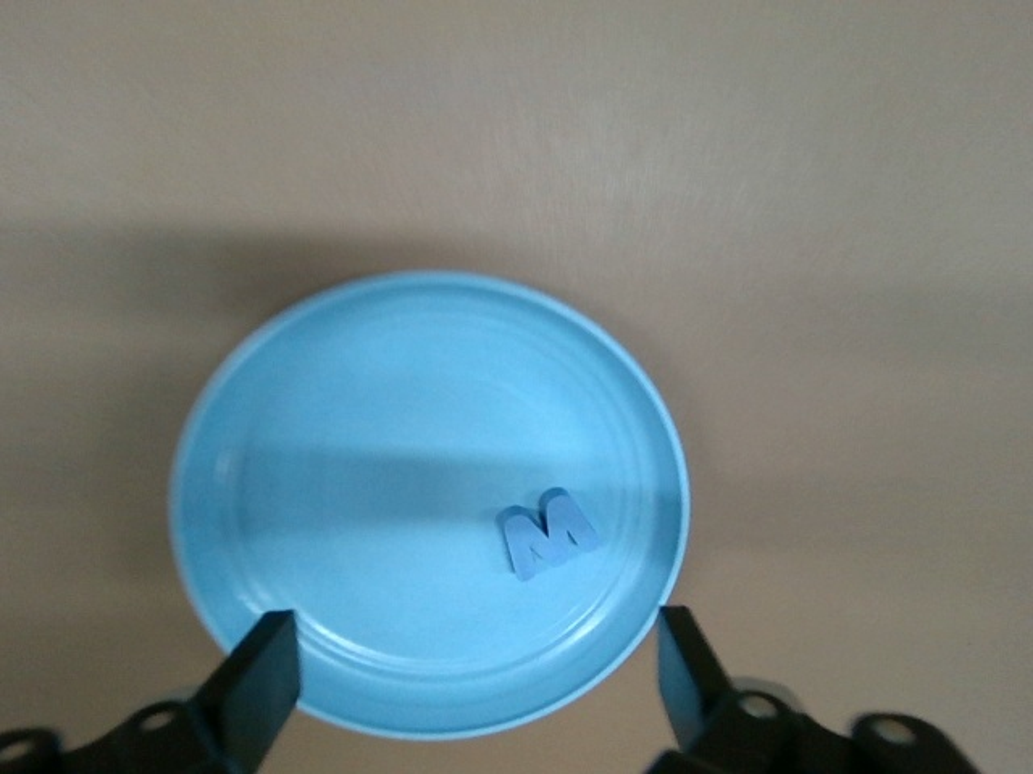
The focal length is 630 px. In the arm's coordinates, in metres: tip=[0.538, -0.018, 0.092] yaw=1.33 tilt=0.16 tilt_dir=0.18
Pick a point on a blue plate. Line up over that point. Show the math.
Blue plate: at (360, 444)
Where the gripper would land: (476, 476)
Error right in the image ≈ -0.044 m
Error up in the image ≈ 0.016 m
Image right, in the arm's axes = (cos(yaw), sin(yaw)) = (cos(1.33), sin(1.33)) = (0.238, 0.971)
Image up, in the arm's axes = (-sin(yaw), cos(yaw)) = (-0.971, 0.238)
Move = error right × image right + error up × image up = -0.044 × (0.238, 0.971) + 0.016 × (-0.971, 0.238) = (-0.026, -0.039) m
Goal = tip + move = (0.538, -0.018) + (-0.026, -0.039) = (0.512, -0.057) m
Length of the move = √((-0.026)² + (-0.039)²) = 0.047 m
Already lined up (within 0.02 m)? 0.047 ≥ 0.02, so no
